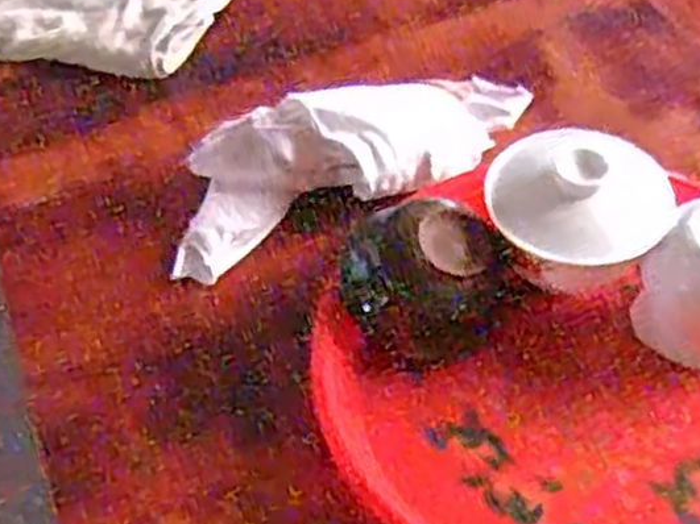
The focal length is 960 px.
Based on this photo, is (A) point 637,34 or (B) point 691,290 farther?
(A) point 637,34

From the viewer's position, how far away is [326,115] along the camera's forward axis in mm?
534

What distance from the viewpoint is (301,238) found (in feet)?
1.757

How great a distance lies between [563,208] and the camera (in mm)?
456

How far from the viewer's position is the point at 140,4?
670 millimetres

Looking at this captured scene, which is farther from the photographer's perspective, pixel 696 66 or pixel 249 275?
pixel 696 66

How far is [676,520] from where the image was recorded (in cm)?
42.2

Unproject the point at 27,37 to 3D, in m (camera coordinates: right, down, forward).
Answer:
(-0.229, -0.160, 0.674)

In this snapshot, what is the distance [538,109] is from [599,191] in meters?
0.147

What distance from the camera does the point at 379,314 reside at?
19.41 inches

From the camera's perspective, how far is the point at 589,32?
2.120 ft

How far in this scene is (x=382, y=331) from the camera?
19.25 inches

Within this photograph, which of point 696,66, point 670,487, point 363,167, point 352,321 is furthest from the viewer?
point 696,66

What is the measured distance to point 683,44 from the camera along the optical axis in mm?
638

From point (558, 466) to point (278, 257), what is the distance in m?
0.188

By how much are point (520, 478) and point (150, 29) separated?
400 millimetres

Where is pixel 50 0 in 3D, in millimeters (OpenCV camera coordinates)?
(-219, -191, 693)

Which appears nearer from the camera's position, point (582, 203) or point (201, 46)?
point (582, 203)

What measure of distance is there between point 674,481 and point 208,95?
0.374 meters

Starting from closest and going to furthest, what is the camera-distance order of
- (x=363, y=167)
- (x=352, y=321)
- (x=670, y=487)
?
(x=670, y=487) → (x=352, y=321) → (x=363, y=167)

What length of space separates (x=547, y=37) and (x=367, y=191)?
0.626ft

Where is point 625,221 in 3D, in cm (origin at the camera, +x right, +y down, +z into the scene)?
(12.9, -1.9, 45.1)

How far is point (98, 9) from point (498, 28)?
0.286 m
